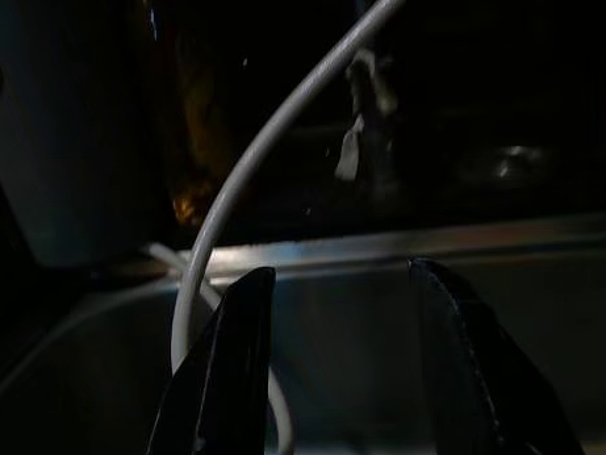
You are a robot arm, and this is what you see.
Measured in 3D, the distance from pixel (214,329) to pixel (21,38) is fourteen inches.
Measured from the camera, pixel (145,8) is sixteen inches away.
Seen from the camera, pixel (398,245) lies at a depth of sixteen inches.
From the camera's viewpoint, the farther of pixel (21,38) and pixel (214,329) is pixel (21,38).
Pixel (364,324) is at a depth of sixteen inches.
